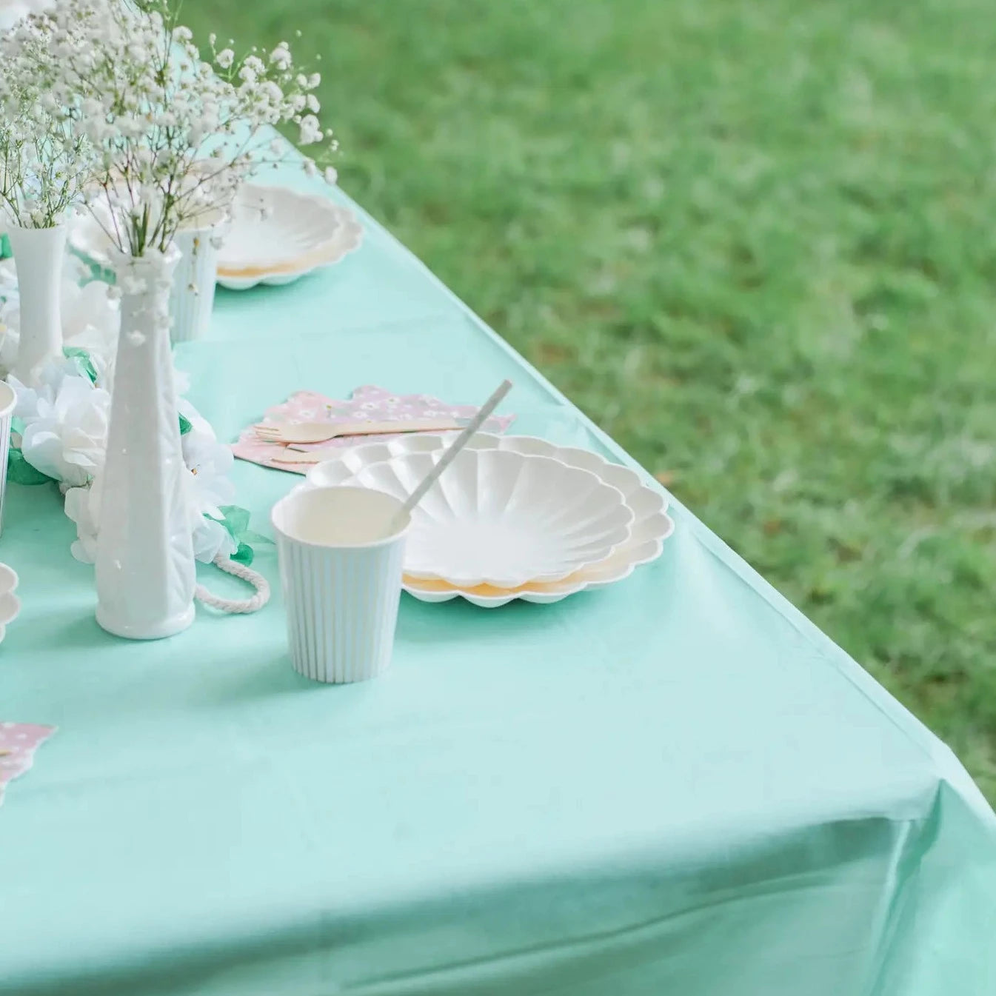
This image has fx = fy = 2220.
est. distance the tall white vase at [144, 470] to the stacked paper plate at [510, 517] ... 0.26m
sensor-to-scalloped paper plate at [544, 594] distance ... 1.28m
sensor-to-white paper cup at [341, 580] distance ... 1.19m
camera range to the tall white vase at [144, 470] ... 1.22m
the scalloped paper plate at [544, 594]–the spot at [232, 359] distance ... 0.41m
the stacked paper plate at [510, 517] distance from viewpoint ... 1.38m
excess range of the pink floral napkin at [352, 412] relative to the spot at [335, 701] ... 0.31m
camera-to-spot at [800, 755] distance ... 1.18m
